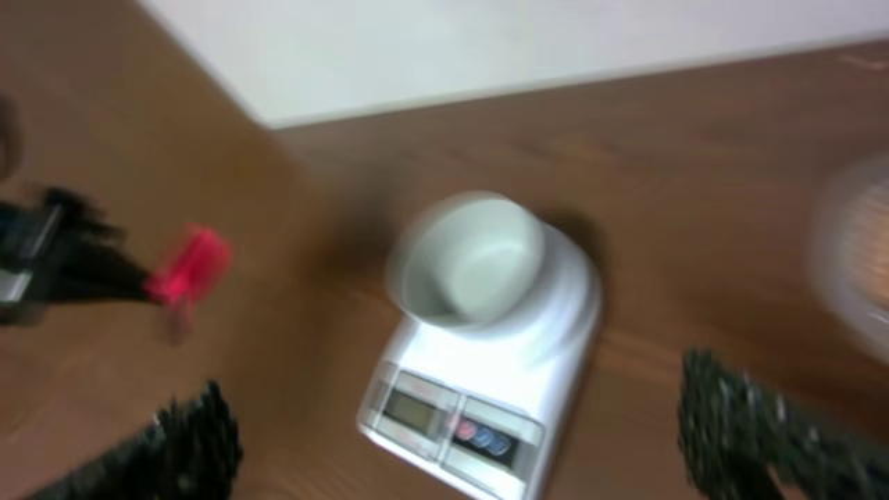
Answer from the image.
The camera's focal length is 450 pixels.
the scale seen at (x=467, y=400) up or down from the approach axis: down
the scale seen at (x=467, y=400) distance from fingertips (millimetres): 257
